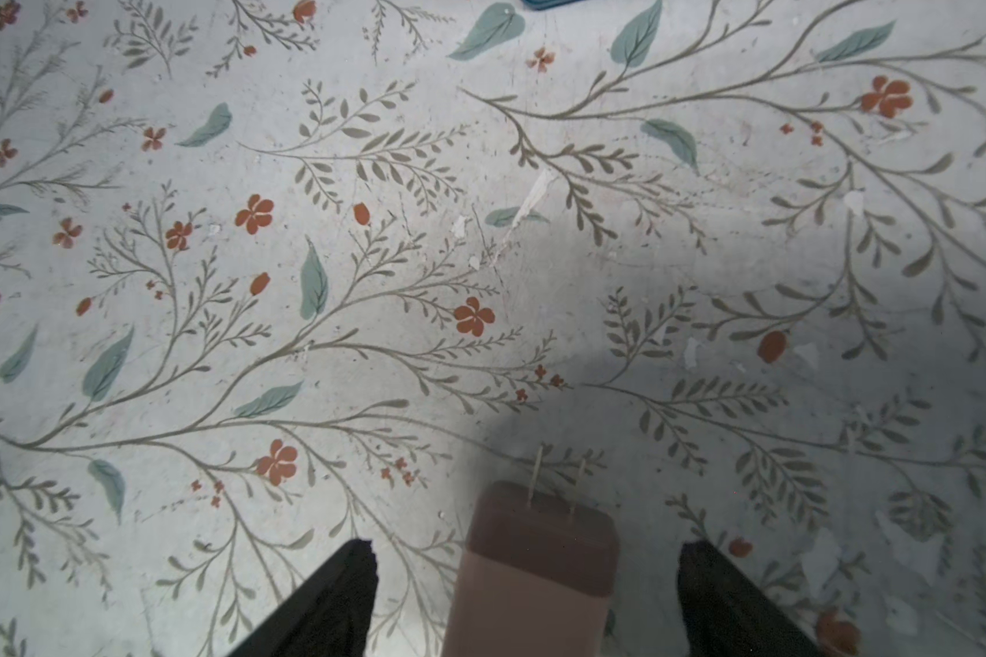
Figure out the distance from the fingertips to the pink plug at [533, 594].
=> 15 millimetres
